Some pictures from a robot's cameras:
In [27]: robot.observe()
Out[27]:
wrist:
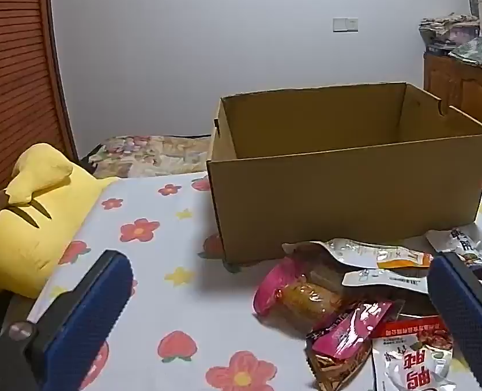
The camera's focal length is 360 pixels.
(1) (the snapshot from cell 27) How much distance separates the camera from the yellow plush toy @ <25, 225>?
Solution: approximately 582 mm
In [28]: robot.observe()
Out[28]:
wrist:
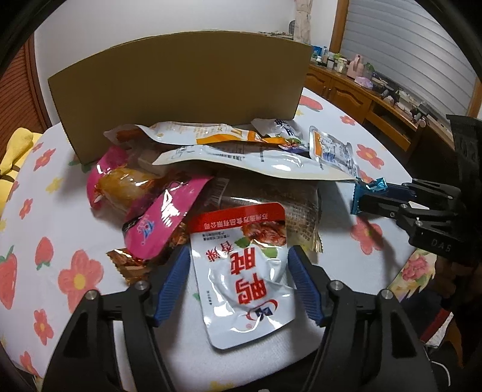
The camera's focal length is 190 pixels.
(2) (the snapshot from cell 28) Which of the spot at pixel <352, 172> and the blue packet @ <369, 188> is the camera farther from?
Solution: the spot at pixel <352, 172>
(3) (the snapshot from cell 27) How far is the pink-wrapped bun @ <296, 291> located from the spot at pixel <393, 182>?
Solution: approximately 146 mm
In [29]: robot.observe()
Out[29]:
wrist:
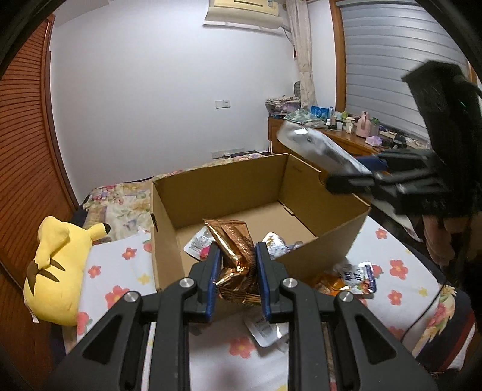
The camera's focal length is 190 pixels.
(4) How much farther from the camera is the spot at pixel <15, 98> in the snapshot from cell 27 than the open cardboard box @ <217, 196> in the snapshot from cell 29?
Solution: 530 mm
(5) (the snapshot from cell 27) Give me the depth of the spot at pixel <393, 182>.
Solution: approximately 331 mm
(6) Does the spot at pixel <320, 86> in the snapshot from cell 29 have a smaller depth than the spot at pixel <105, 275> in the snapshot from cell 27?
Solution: no
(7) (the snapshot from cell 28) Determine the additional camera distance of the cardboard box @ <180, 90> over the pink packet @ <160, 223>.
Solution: approximately 55 mm
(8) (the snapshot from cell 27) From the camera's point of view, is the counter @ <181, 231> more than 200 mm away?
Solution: yes
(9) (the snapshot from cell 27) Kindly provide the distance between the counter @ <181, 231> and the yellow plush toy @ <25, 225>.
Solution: approximately 360 mm
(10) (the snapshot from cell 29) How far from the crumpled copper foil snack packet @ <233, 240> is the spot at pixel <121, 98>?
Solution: approximately 2030 mm
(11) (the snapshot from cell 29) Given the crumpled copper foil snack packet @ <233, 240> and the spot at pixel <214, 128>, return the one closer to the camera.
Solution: the crumpled copper foil snack packet @ <233, 240>
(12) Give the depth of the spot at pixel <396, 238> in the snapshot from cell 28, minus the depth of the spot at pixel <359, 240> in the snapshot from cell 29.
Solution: -192 mm
